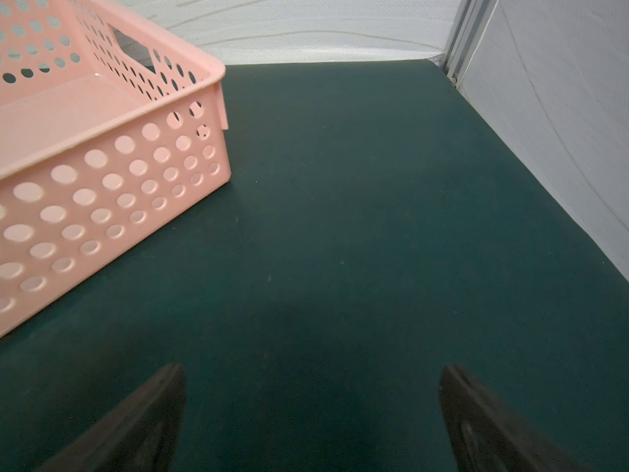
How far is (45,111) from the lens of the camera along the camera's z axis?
0.887ft

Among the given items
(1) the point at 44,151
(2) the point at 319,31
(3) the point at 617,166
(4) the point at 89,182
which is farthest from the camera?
(2) the point at 319,31

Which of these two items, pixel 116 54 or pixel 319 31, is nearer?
pixel 116 54

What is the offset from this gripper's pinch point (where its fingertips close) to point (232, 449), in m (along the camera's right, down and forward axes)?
(-0.038, 0.047, 0.033)

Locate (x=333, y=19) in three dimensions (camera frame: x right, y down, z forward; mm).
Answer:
(25, -271, 351)

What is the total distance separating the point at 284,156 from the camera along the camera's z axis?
25.6 cm

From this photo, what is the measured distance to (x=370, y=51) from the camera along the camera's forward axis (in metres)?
0.384

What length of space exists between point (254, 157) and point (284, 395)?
0.190 m

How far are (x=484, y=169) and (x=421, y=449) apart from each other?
24.0 cm

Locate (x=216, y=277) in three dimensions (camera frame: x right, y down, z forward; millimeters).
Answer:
(-66, 26, 178)

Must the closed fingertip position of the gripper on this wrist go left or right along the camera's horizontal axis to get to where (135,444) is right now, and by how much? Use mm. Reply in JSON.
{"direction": "left", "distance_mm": 50}

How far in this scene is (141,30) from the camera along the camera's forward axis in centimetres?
20.4

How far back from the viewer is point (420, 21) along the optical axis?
36.5cm

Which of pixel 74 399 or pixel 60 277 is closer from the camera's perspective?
pixel 74 399

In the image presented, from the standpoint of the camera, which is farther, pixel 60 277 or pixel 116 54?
pixel 116 54

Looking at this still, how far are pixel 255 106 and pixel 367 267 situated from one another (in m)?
0.223

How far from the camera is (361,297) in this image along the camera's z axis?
179mm

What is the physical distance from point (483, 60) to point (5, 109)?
0.563 metres

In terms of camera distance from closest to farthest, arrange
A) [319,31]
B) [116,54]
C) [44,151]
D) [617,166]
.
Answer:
[44,151], [617,166], [116,54], [319,31]

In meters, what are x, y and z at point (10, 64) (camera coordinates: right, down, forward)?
(-0.322, -0.169, 0.269)

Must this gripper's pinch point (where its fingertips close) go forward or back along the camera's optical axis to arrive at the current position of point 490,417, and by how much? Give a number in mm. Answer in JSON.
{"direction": "back", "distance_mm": 21}

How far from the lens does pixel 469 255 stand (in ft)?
0.675

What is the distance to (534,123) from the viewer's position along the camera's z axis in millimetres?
295

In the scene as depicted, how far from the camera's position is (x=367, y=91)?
0.345 m

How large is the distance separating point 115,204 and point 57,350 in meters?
0.082

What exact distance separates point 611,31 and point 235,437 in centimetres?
40.4

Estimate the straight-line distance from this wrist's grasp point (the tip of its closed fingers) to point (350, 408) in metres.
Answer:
0.063
